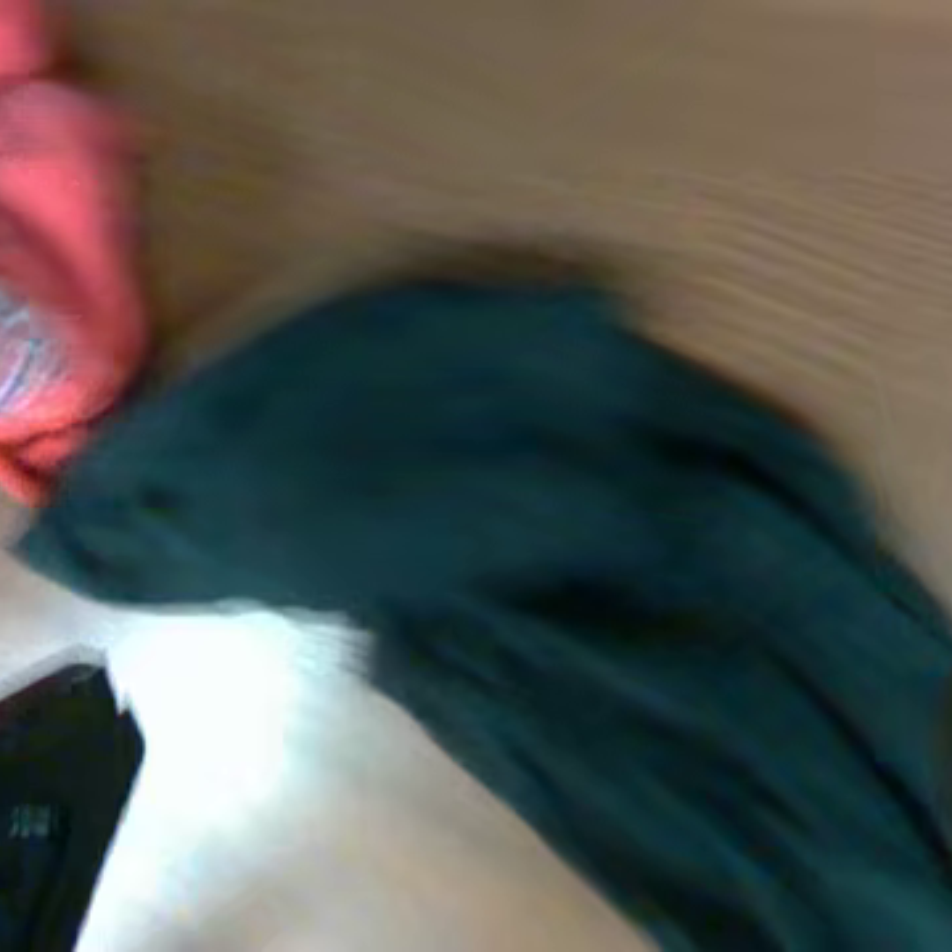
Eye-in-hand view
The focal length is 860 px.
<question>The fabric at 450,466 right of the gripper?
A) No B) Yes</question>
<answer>A) No</answer>
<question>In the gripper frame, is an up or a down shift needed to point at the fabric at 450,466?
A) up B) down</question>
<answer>B) down</answer>
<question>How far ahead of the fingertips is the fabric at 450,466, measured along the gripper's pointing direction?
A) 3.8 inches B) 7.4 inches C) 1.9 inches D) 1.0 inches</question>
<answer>B) 7.4 inches</answer>
